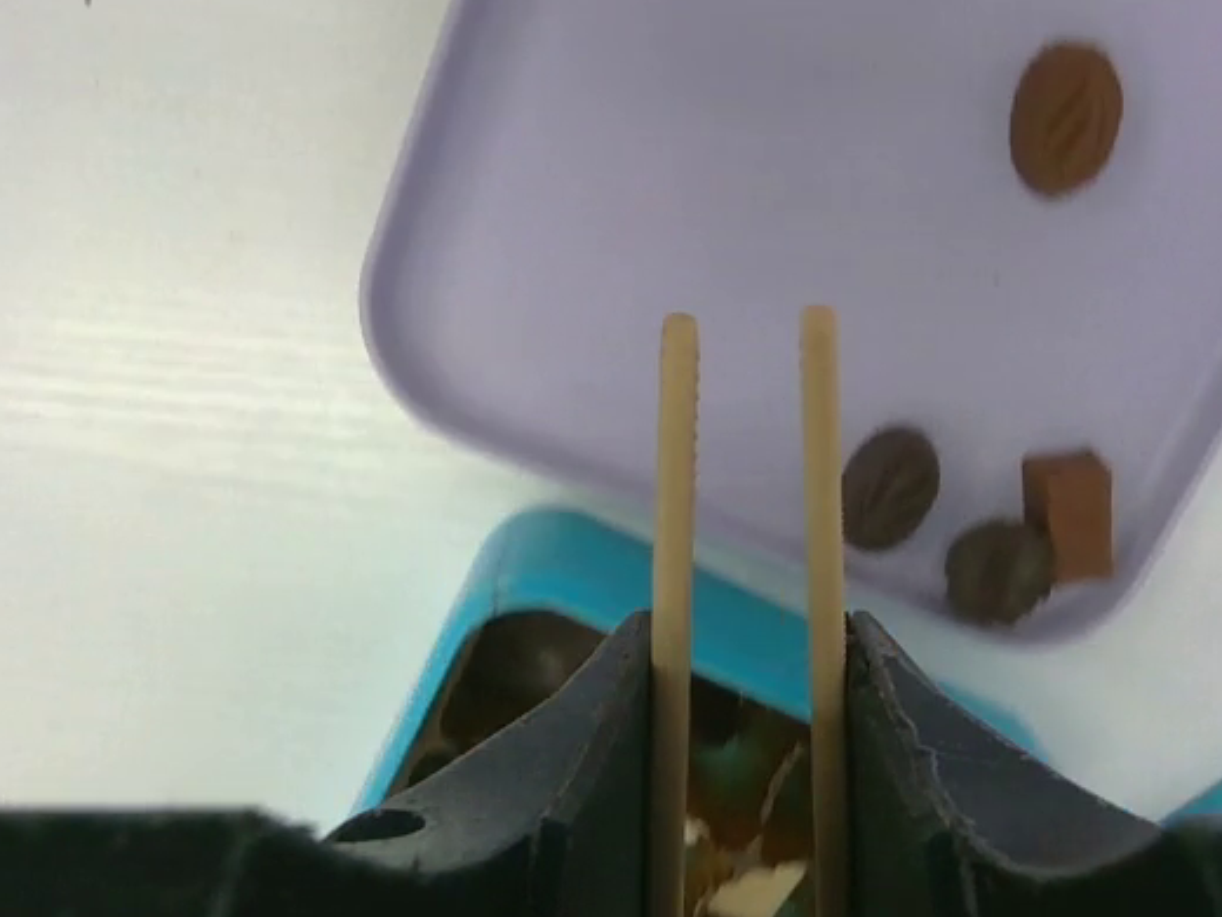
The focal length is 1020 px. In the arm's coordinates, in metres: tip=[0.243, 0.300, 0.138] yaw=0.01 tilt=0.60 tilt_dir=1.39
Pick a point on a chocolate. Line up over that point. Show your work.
Chocolate: at (894, 464)
Going straight down, the gripper lands at: (694, 451)
Error right in the image ~ 0.054 m
Error up in the image ~ -0.007 m
Image right, in the arm's axes = (cos(yaw), sin(yaw)) = (cos(0.01), sin(0.01)) = (1.000, 0.010)
Image up, in the arm's axes = (-sin(yaw), cos(yaw)) = (-0.010, 1.000)
Move = error right * image right + error up * image up = 0.054 * (1.000, 0.010) + (-0.007) * (-0.010, 1.000) = (0.054, -0.006) m
Goal = tip + move = (0.243, 0.300) + (0.054, -0.006) = (0.297, 0.294) m
Distance to move = sqrt(0.054**2 + (-0.006)**2) = 0.054 m
Already lined up (within 0.02 m)? 0.054 >= 0.02, so no
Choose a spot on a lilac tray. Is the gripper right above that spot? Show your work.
Lilac tray: at (706, 142)
Going straight down, the gripper lands at: (694, 451)
Error right in the image ~ 0.005 m
Error up in the image ~ 0.075 m
Image right, in the arm's axes = (cos(yaw), sin(yaw)) = (cos(0.01), sin(0.01)) = (1.000, 0.010)
Image up, in the arm's axes = (-sin(yaw), cos(yaw)) = (-0.010, 1.000)
Move = error right * image right + error up * image up = 0.005 * (1.000, 0.010) + 0.075 * (-0.010, 1.000) = (0.004, 0.075) m
Goal = tip + move = (0.243, 0.300) + (0.004, 0.075) = (0.247, 0.375) m
Distance to move = sqrt(0.004**2 + 0.075**2) = 0.075 m
Lined up (within 0.02 m)? 0.075 >= 0.02, so no
